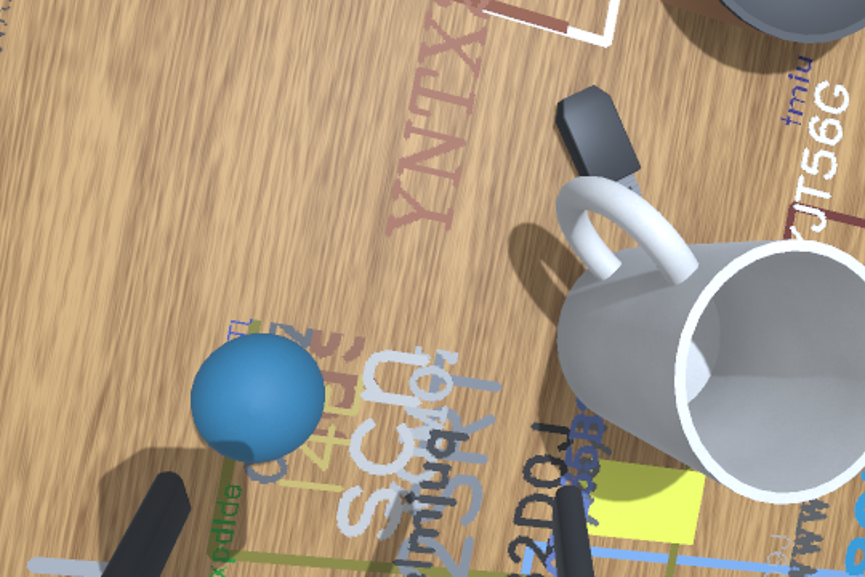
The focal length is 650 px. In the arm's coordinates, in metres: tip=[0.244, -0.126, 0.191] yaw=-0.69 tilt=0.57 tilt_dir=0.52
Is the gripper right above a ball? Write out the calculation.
Ball: pixel (258, 398)
Where the gripper would land: (349, 385)
Error right in the image ~ -0.027 m
Error up in the image ~ 0.004 m
Image right, in the arm's axes = (cos(yaw), sin(yaw)) = (cos(-0.69), sin(-0.69)) = (0.771, -0.637)
Image up, in the arm's axes = (-sin(yaw), cos(yaw)) = (0.637, 0.771)
Move = error right * image right + error up * image up = -0.027 * (0.771, -0.637) + 0.004 * (0.637, 0.771) = (-0.018, 0.020) m
Target = tip + move = (0.244, -0.126) + (-0.018, 0.020) = (0.226, -0.106) m
Length of the move = sqrt((-0.018)**2 + 0.020**2) = 0.027 m
Lined up (within 0.02 m)? 0.027 >= 0.02, so no
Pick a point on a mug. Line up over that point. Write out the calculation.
Mug: pixel (753, 356)
Where the gripper would land: (349, 385)
Error right in the image ~ 0.143 m
Error up in the image ~ 0.014 m
Image right, in the arm's axes = (cos(yaw), sin(yaw)) = (cos(-0.69), sin(-0.69)) = (0.771, -0.637)
Image up, in the arm's axes = (-sin(yaw), cos(yaw)) = (0.637, 0.771)
Move = error right * image right + error up * image up = 0.143 * (0.771, -0.637) + 0.014 * (0.637, 0.771) = (0.119, -0.080) m
Target = tip + move = (0.244, -0.126) + (0.119, -0.080) = (0.363, -0.206) m
Length of the move = sqrt(0.119**2 + (-0.080)**2) = 0.143 m
Lined up before moving (within 0.02 m)? 0.143 >= 0.02, so no
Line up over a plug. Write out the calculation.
Plug: pixel (598, 137)
Where the gripper would land: (349, 385)
Error right in the image ~ 0.086 m
Error up in the image ~ 0.092 m
Image right, in the arm's axes = (cos(yaw), sin(yaw)) = (cos(-0.69), sin(-0.69)) = (0.771, -0.637)
Image up, in the arm's axes = (-sin(yaw), cos(yaw)) = (0.637, 0.771)
Move = error right * image right + error up * image up = 0.086 * (0.771, -0.637) + 0.092 * (0.637, 0.771) = (0.125, 0.016) m
Target = tip + move = (0.244, -0.126) + (0.125, 0.016) = (0.369, -0.110) m
Length of the move = sqrt(0.125**2 + 0.016**2) = 0.126 m
Lined up before moving (within 0.02 m)? 0.126 >= 0.02, so no
